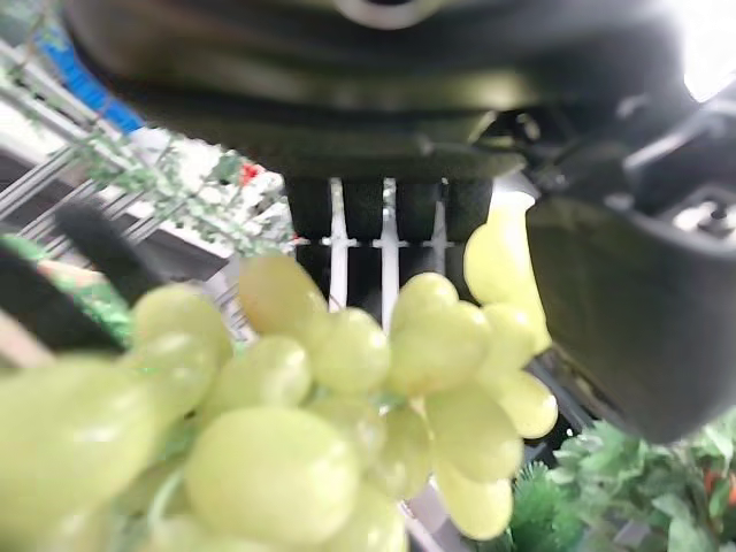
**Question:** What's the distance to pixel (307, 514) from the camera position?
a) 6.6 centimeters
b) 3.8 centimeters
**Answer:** a

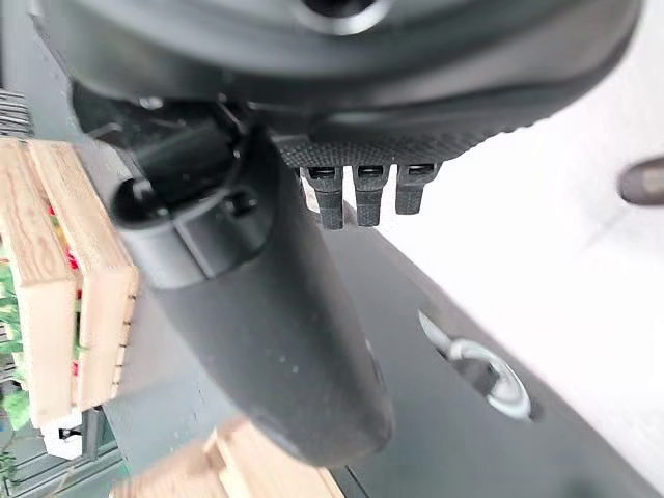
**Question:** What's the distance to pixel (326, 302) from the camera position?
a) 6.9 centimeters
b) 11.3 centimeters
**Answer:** a

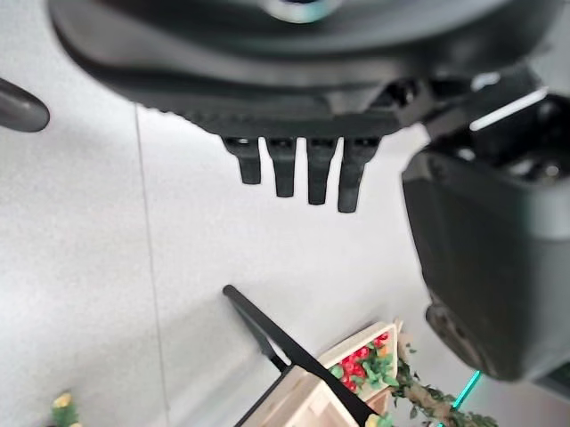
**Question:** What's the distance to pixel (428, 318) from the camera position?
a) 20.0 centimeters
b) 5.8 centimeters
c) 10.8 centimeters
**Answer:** c

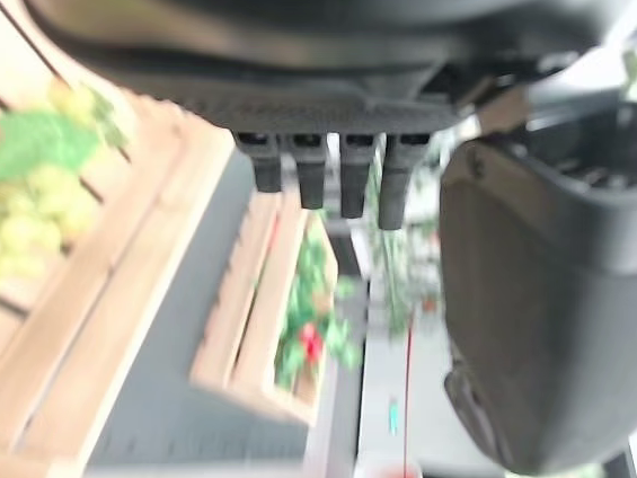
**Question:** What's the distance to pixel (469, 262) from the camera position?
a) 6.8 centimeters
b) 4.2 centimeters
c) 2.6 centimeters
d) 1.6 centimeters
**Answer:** a

